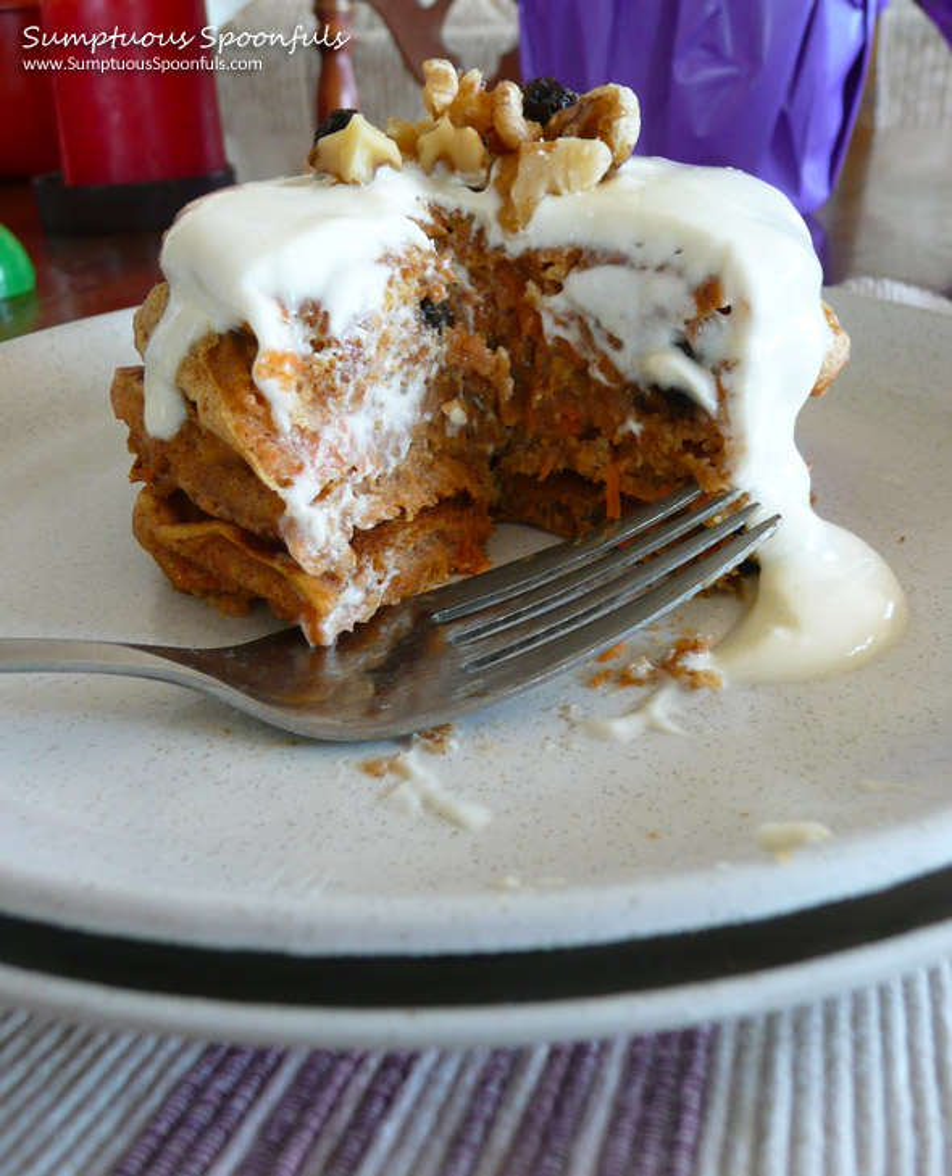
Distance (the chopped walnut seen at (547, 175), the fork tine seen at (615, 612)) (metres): 0.06
